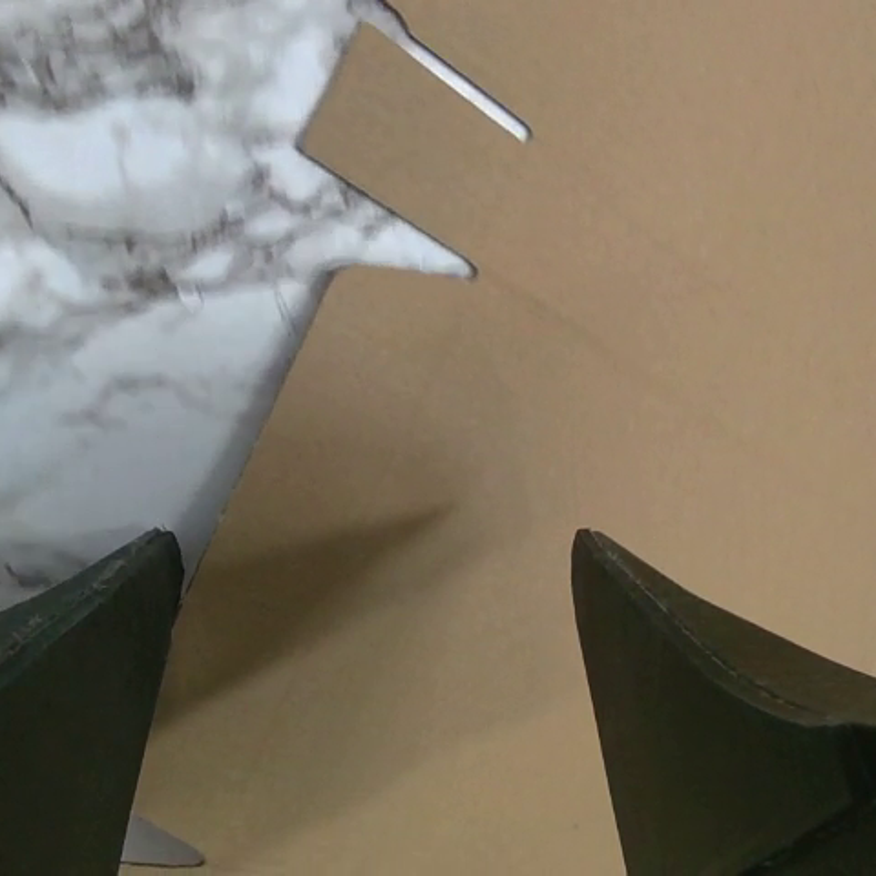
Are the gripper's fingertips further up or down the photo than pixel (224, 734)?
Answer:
up
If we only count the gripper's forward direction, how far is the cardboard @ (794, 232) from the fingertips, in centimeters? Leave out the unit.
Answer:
8.2
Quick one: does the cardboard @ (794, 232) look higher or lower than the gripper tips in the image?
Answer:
higher
